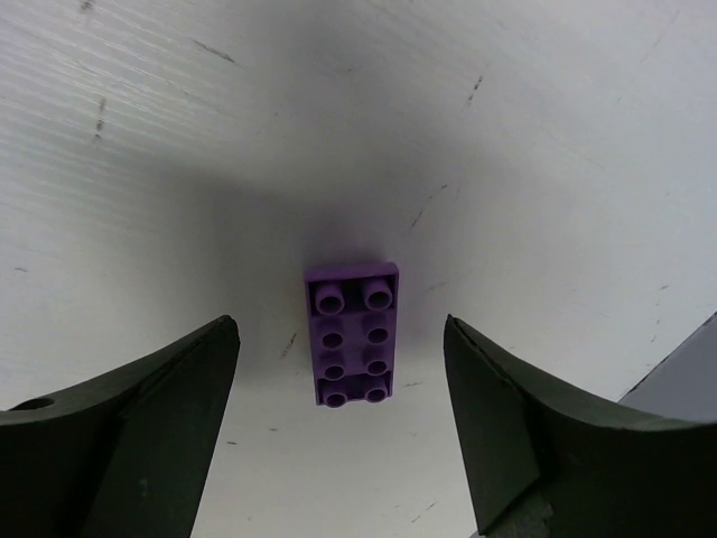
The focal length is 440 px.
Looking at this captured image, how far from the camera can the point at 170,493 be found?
96 millimetres

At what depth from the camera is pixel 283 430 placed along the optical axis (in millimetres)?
218

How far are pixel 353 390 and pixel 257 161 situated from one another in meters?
0.096

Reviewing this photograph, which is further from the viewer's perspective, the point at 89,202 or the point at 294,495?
the point at 294,495

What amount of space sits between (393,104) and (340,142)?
20mm

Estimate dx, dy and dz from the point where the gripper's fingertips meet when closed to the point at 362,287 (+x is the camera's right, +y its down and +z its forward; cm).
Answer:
(0.7, -1.3, 0.0)

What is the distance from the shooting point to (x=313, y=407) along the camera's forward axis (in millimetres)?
211

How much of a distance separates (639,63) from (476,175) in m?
0.060

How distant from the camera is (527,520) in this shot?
0.256 ft

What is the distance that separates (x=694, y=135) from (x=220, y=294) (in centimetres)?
18.2

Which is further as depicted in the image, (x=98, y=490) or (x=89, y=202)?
(x=89, y=202)

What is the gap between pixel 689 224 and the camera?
7.09 inches

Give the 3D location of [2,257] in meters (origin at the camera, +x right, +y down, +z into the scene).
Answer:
(-0.118, -0.006, 0.144)

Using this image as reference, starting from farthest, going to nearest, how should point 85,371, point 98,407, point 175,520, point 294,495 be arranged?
point 294,495 → point 85,371 → point 175,520 → point 98,407

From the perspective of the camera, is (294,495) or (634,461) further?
(294,495)

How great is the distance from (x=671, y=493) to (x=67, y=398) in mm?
92

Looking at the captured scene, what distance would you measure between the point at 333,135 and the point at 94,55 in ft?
0.221

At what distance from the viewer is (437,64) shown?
0.424ft

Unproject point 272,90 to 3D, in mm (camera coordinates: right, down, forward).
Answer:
(-25, -54, 127)

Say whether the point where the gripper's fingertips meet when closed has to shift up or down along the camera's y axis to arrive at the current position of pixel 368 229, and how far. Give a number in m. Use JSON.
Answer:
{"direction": "up", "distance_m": 0.033}

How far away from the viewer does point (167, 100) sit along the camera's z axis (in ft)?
0.406

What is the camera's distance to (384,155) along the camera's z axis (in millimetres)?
143

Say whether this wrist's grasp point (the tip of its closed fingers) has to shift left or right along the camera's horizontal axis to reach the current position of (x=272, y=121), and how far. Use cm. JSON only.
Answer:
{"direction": "left", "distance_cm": 2.0}

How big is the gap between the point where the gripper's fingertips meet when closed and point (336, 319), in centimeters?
0.6

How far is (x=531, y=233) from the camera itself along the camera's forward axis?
17.0 centimetres

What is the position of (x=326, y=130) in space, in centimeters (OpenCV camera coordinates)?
(-1.0, -4.5, 13.6)

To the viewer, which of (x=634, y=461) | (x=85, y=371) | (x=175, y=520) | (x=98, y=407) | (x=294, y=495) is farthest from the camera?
(x=294, y=495)
